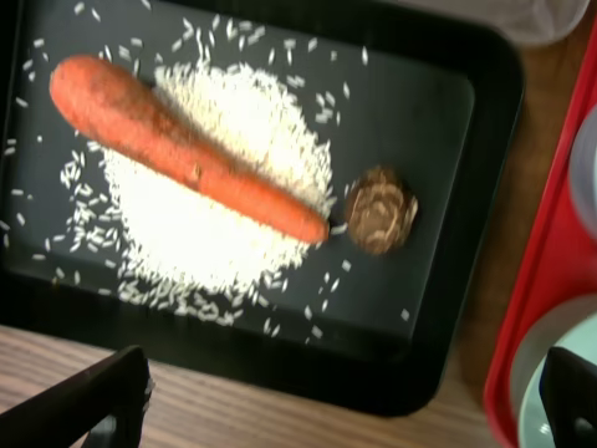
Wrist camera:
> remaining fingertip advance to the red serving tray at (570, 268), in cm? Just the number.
11.8
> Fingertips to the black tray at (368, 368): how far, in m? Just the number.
0.140
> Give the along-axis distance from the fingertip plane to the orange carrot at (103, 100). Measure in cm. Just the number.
11.5
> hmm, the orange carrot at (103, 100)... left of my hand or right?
left
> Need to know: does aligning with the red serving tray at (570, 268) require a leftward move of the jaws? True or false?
False
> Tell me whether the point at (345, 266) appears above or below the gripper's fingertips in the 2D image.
Above
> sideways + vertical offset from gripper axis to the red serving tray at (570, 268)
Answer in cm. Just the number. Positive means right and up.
(12.3, -4.7)
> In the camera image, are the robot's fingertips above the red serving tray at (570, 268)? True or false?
False
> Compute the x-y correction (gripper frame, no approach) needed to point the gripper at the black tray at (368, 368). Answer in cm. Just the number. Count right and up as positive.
(1.2, -10.0)
